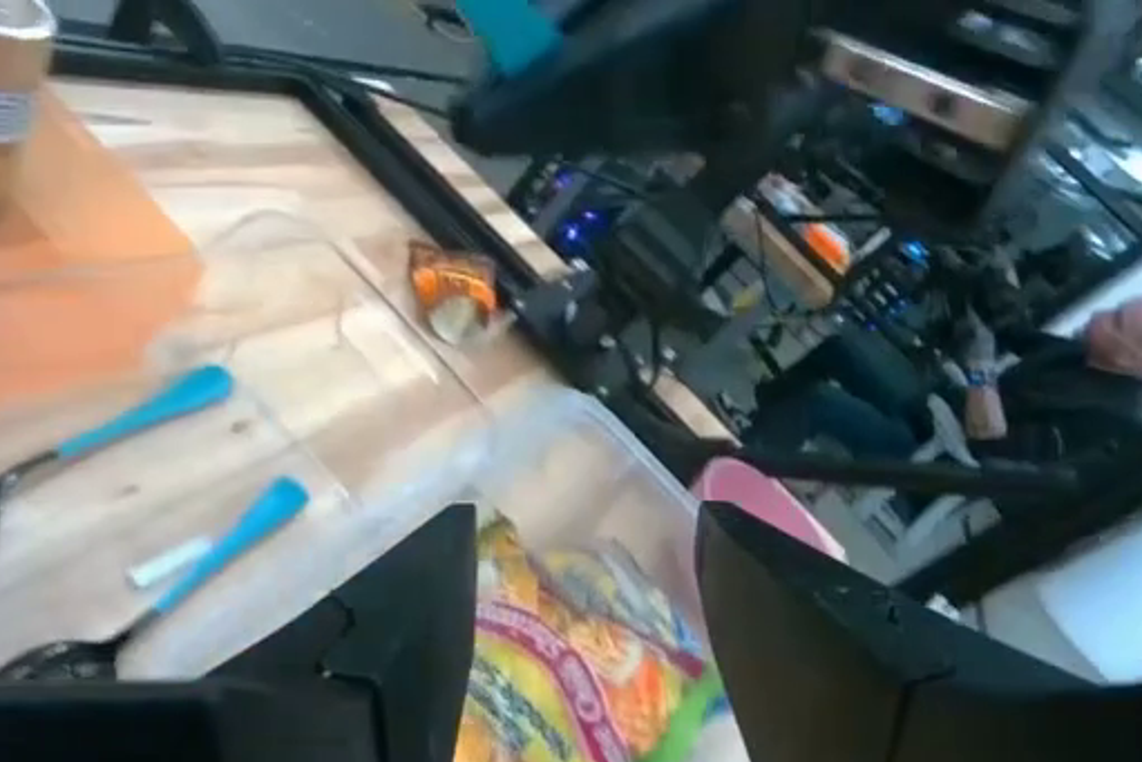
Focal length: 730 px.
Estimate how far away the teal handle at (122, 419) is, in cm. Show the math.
Real size: about 9.8 cm
Endpoints: (63, 443), (231, 376)
Size in the image = sqrt((231 - 63)^2 + (443 - 376)^2) = 181 px
Depth = focal length * real size / size in the image = 730 * 9.8 / 181 = 39.5 cm
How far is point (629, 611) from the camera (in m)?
0.348
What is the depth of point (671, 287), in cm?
61.1
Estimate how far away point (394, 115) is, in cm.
80.4
